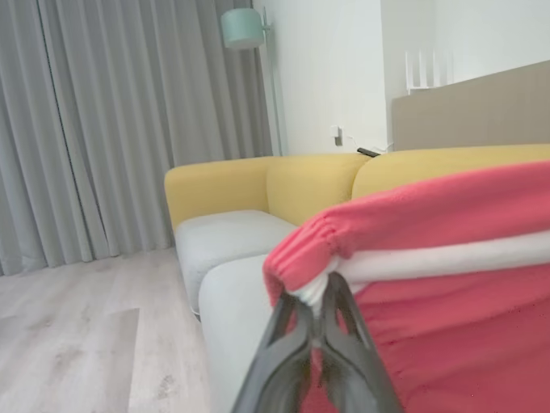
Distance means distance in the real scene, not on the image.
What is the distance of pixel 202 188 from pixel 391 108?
1.41m

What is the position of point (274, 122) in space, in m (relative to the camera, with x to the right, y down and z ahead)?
(0.002, -0.683, 3.369)

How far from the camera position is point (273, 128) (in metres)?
3.39

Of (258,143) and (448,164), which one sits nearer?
(448,164)

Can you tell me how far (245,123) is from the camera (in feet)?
11.44

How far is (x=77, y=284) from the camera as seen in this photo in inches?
102.51

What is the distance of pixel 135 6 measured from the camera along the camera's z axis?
3178 mm

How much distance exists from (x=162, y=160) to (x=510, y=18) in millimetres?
2611

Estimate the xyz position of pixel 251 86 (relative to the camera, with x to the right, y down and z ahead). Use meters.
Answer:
(-0.185, -0.991, 3.472)

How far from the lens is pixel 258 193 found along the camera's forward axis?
2.63 m

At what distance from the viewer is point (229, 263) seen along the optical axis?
1.38m

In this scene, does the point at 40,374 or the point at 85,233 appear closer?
the point at 40,374

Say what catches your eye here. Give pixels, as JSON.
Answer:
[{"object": "red jersey shorts", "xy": [524, 398]}]

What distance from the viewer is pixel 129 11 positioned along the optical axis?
316.8 cm

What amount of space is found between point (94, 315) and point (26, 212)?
1.49 m

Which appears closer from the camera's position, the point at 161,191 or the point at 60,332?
the point at 60,332

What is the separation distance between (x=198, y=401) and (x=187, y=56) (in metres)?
2.79

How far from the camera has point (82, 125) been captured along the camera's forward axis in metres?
3.13
